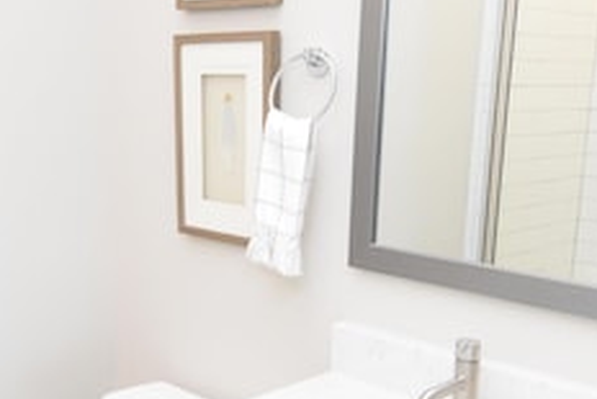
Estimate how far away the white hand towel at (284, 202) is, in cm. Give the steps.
Opposite edges: (288, 113), (273, 271)
Real span ≈ 31.2 cm
Span in the image = √((288 - 273)² + (271 - 113)²) = 159 px
Focal length ≈ 820 px
Depth = focal length × real span / span in the image = 820 × 31.2 / 159 = 160.9 cm
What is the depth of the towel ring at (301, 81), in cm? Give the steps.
Opposite edges: (313, 47), (313, 120)
Real span ≈ 14.3 cm
Span in the image = 120 - 47 = 73 px
Depth = focal length × real span / span in the image = 820 × 14.3 / 73 = 160.6 cm
